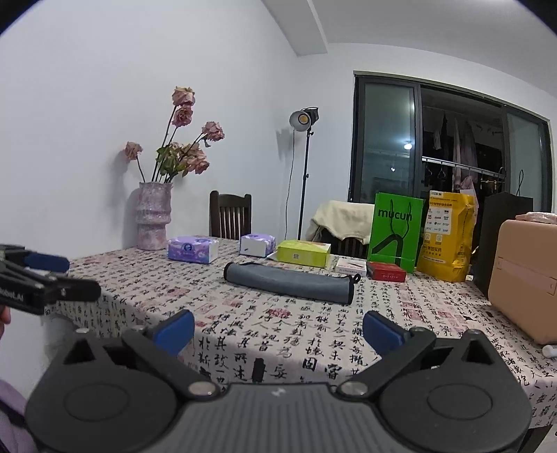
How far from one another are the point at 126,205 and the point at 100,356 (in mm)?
918

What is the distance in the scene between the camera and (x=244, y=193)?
1.67 meters

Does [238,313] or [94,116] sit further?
[94,116]

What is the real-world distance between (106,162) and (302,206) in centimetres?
170.2

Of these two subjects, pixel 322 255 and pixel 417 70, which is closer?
pixel 322 255

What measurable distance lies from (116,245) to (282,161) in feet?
5.64

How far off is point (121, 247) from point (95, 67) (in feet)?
2.15

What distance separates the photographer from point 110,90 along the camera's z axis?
605 mm

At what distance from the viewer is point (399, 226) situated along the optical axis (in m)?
0.83

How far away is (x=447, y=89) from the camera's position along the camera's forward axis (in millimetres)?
1797

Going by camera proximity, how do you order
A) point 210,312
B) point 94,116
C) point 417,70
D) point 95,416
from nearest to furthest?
point 95,416 → point 210,312 → point 94,116 → point 417,70

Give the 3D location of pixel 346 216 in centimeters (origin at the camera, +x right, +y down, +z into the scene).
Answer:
(44.8, -23.7, 171.2)

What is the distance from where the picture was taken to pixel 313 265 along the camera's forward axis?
2.702 ft

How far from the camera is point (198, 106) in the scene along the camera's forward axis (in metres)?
1.07

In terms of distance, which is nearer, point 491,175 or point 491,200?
point 491,200

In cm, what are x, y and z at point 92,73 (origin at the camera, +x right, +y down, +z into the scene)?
(-60.2, -57.0, 51.0)

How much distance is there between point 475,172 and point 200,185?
326.3 cm

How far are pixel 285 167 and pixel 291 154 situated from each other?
15.2cm

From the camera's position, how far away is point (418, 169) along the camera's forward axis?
2068mm

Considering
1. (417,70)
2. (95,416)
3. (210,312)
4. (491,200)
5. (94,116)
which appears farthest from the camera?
(417,70)

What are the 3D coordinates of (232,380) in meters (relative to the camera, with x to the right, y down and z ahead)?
(-0.071, 0.191, 0.343)

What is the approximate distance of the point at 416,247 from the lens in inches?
32.46

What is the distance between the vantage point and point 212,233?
1.35 m
